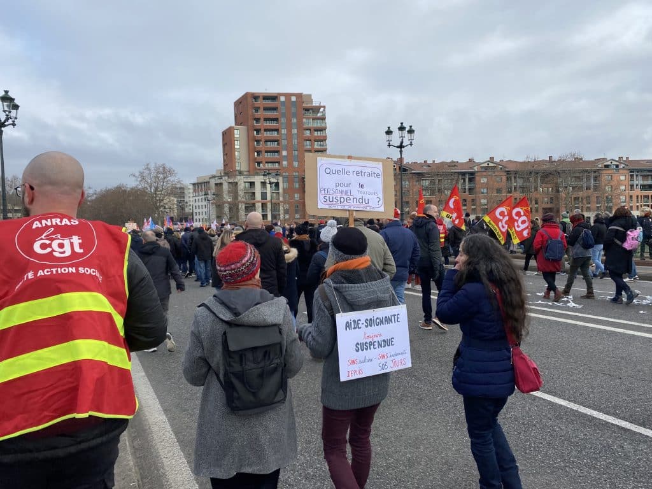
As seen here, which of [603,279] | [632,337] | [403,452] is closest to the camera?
[403,452]

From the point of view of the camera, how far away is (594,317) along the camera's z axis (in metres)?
7.88

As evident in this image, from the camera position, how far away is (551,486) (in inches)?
117

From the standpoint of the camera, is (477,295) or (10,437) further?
(477,295)

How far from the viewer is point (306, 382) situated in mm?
5078

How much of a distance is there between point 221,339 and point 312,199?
2989mm

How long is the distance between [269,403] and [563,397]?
3.55 metres

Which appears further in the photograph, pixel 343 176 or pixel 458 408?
pixel 343 176

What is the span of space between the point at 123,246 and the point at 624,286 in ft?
32.3

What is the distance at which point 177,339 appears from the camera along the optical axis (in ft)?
24.2

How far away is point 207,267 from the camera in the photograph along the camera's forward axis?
46.7 feet

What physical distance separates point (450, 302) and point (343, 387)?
2.82ft

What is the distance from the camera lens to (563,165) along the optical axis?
57.9 metres

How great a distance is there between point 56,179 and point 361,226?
16.7 ft

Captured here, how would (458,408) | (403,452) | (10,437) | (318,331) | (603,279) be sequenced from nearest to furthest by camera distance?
1. (10,437)
2. (318,331)
3. (403,452)
4. (458,408)
5. (603,279)

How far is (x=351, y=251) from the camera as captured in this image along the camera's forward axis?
2721 millimetres

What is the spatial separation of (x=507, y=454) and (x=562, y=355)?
358 centimetres

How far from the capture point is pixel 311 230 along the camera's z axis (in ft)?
47.4

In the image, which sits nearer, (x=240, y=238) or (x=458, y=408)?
(x=458, y=408)

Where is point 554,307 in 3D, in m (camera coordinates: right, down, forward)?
(4.59, 1.27, 8.91)

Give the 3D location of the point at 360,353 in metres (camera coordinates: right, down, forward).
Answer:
(0.21, 0.67, 2.73)

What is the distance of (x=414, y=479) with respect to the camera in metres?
3.10

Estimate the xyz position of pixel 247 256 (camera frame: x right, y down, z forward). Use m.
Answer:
(-0.42, 0.06, 2.35)
